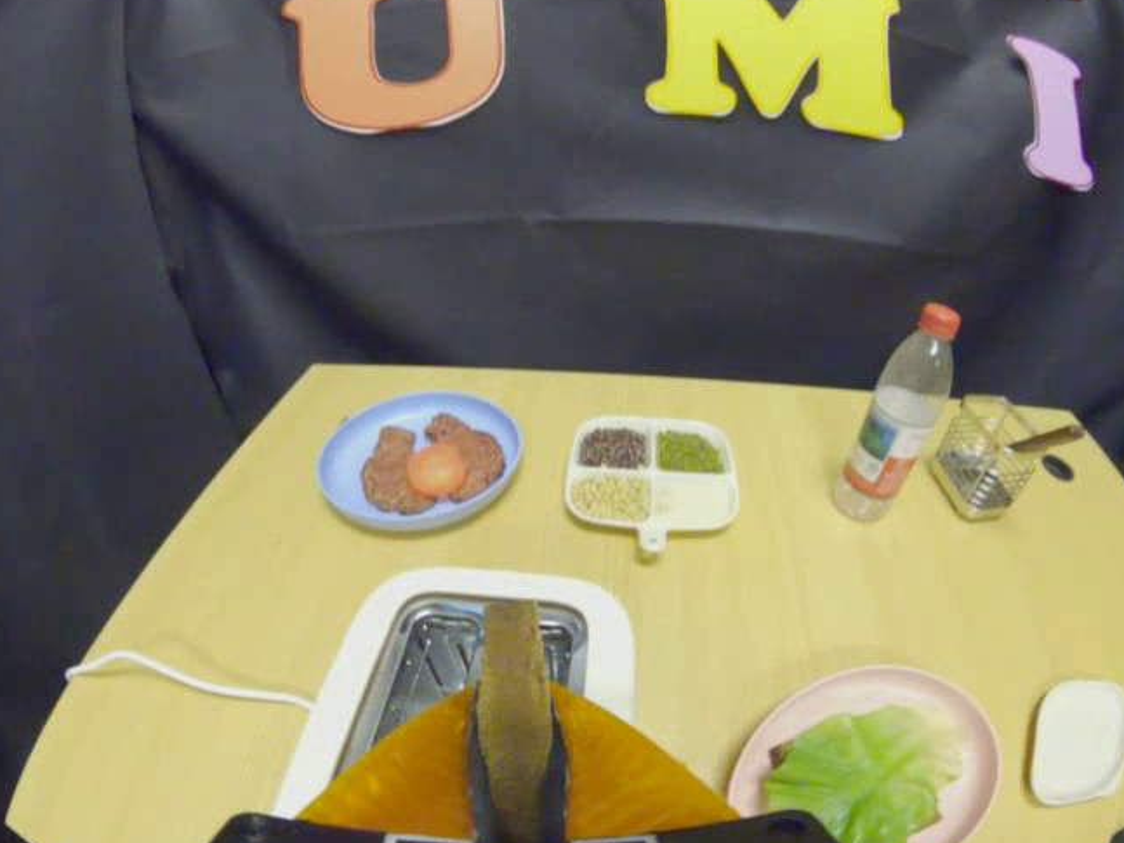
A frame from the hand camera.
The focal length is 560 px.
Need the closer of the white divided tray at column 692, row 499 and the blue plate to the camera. white divided tray
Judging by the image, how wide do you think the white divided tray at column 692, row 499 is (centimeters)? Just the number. 16.3
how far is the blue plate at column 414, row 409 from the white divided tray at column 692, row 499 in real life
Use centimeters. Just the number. 31.9
